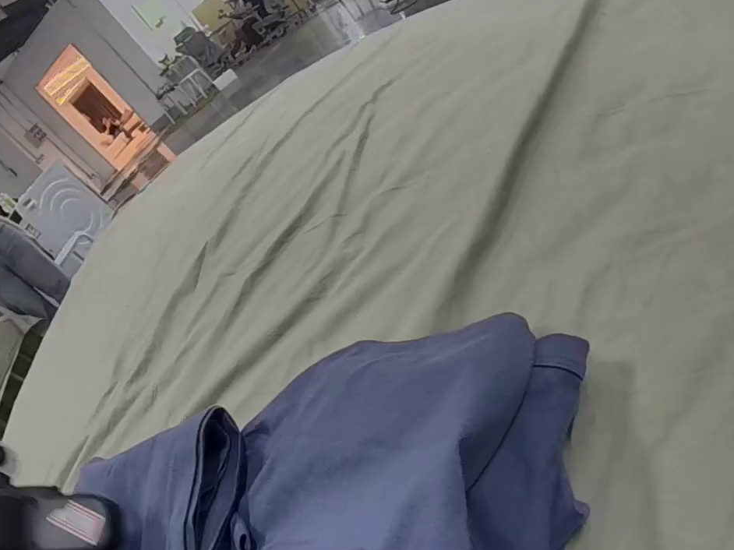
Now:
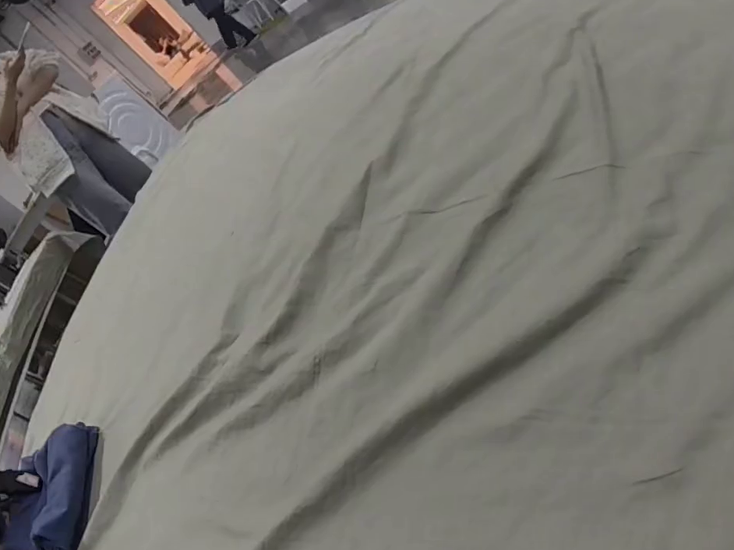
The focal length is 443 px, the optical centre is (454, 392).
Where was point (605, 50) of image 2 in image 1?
[378, 116]
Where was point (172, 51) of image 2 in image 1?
[115, 130]
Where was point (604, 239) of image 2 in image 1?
[315, 270]
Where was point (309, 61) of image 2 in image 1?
[203, 151]
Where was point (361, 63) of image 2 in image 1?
[232, 152]
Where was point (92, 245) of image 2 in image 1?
[39, 326]
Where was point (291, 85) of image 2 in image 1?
[186, 174]
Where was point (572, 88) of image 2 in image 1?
[341, 156]
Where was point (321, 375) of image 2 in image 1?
[157, 395]
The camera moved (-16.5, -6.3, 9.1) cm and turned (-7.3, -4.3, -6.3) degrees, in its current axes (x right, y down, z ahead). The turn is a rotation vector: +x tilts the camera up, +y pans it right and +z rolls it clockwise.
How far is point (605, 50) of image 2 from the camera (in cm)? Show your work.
Same point in image 1: (378, 116)
Lens distortion: too large to triangulate
Estimated depth ≈ 33.0 cm
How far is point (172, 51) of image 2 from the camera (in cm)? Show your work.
Same point in image 1: (115, 130)
Lens distortion: too large to triangulate
Estimated depth ≈ 476.2 cm
